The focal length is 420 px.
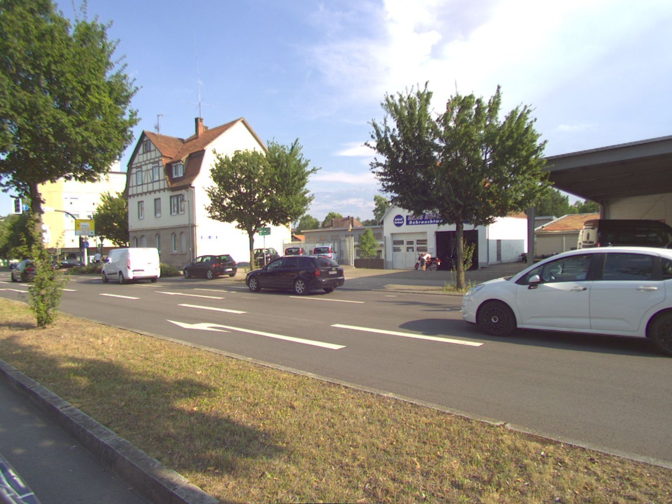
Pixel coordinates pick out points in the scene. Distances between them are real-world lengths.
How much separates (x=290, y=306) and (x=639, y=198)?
30.8 meters

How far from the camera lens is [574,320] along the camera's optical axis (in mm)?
6681

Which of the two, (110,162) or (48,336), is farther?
(110,162)

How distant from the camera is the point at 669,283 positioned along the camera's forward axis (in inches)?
232

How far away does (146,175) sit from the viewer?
3611 centimetres

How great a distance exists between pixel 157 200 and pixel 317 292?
26023mm

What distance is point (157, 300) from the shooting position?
46.3 feet

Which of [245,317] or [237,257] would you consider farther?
[237,257]

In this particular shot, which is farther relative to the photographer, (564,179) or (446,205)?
(564,179)

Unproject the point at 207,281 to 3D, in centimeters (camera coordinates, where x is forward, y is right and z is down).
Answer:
(2501, -774, 170)

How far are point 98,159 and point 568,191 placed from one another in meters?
22.7

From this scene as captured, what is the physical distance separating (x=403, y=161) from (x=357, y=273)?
4.85 metres

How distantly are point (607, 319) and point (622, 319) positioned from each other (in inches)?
7.4

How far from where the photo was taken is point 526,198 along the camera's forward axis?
14.8 metres

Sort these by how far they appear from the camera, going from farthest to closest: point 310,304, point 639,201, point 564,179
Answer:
point 639,201 > point 564,179 > point 310,304

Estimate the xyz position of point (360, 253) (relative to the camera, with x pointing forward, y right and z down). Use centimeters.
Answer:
(4900, 289, 20)

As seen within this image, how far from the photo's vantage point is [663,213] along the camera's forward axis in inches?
1192

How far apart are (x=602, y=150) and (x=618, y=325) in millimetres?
11950

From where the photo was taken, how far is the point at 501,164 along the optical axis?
13838 mm

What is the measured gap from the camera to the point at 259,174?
21898mm

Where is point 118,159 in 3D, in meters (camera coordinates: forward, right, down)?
(8.62, -4.54, -1.88)

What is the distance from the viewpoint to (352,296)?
47.9ft

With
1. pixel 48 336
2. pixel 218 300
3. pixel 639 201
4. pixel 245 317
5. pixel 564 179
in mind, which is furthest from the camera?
pixel 639 201
